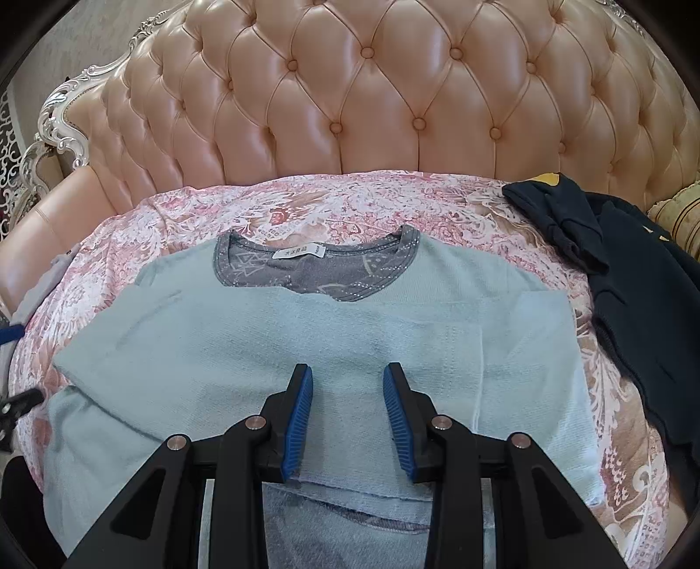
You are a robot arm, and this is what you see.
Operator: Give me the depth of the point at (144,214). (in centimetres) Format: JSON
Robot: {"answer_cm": 41.9}
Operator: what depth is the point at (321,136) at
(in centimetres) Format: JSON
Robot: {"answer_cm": 42.9}
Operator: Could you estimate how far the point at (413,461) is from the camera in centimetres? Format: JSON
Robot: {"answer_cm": 7.0}
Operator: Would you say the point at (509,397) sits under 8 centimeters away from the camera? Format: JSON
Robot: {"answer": false}
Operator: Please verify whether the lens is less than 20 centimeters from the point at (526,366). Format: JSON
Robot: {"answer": true}
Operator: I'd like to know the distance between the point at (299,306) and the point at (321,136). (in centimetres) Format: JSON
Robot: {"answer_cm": 41.1}
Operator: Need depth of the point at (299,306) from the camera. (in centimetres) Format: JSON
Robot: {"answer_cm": 15.6}
